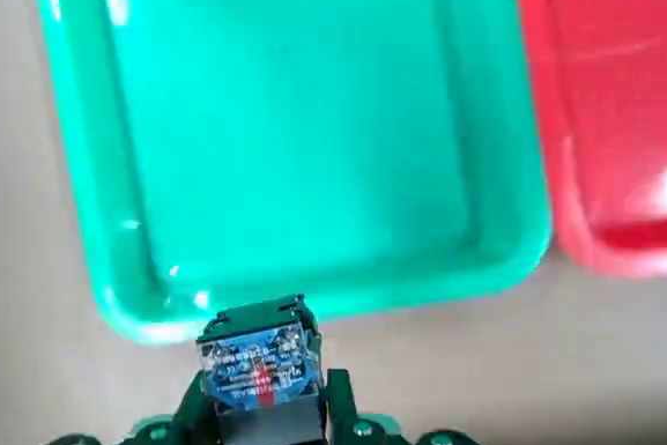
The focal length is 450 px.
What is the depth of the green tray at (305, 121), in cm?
25.6
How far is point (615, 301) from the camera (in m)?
0.265
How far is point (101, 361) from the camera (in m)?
0.304
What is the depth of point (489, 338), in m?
0.275
